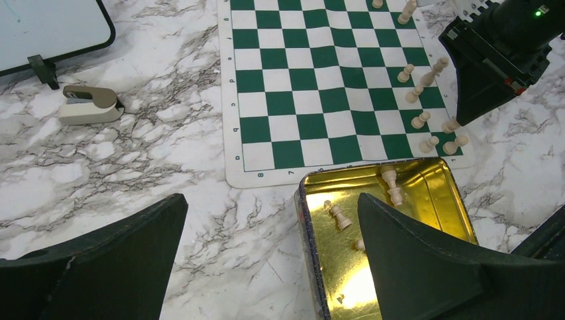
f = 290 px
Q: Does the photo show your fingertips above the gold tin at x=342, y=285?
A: Yes.
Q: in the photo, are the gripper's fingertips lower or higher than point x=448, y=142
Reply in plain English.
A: The gripper's fingertips are lower in the photo.
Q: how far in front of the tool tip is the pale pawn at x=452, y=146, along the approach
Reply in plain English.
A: Around 0.178 m forward.
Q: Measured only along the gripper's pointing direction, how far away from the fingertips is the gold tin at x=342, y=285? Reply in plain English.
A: Something like 0.017 m.
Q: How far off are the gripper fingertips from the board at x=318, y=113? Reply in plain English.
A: Roughly 0.258 m.
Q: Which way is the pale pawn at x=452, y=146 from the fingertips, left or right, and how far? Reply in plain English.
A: 0.230 m right, roughly.
